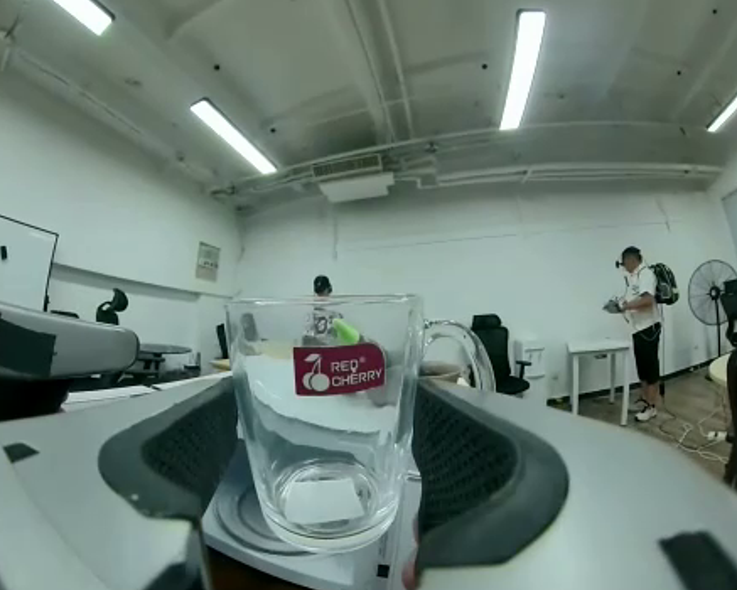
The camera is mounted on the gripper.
In this photo, of the spot at pixel (427, 198) and the spot at pixel (336, 101), the one closer to the camera is the spot at pixel (336, 101).
The distance from the camera to the spot at pixel (516, 240) comes out to 3.21 metres.
The distance from the camera to the spot at pixel (287, 216) is 4.07 metres.
Taking depth into account, the spot at pixel (378, 272) and the spot at pixel (336, 101) are 2.29 metres apart.
A straight line from the spot at pixel (494, 238) to the spot at pixel (516, 240) would be 0.30 metres long.
Looking through the camera, the spot at pixel (494, 238) is about 3.28 metres away.
